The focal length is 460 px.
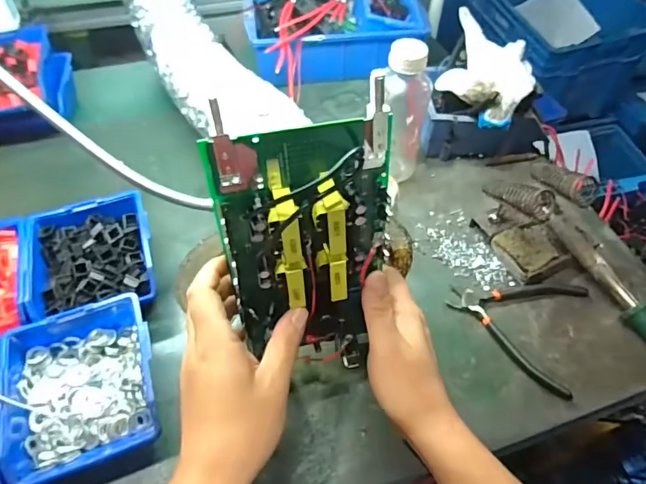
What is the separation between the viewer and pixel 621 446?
674 millimetres

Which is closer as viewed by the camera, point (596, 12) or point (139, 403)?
point (139, 403)

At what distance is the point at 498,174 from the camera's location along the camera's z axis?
635 millimetres

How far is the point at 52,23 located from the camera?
1127mm

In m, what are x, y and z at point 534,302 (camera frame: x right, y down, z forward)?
(0.236, 0.067, 0.511)

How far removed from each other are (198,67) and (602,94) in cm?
135.1

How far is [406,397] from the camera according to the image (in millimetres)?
343

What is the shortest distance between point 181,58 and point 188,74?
1.78 inches

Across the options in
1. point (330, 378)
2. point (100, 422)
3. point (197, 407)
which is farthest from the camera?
point (330, 378)

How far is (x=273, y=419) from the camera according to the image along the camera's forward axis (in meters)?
0.312

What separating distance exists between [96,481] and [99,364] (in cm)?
10.1

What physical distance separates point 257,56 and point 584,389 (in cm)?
64.2

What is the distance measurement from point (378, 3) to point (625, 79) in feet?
3.544

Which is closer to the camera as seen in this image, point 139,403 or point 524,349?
point 139,403

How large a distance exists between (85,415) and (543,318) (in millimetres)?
467

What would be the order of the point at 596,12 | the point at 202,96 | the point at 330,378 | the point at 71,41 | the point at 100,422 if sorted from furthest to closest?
the point at 71,41
the point at 596,12
the point at 202,96
the point at 330,378
the point at 100,422

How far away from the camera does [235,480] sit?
0.963 ft

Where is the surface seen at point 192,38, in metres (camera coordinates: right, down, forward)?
(-0.198, -0.308, 0.685)

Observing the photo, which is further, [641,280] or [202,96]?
[202,96]

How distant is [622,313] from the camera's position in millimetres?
490

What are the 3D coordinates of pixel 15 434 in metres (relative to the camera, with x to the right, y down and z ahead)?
(-0.255, 0.160, 0.385)

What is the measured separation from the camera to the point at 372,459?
1.361ft

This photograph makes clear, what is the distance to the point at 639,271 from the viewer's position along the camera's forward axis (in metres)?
0.530
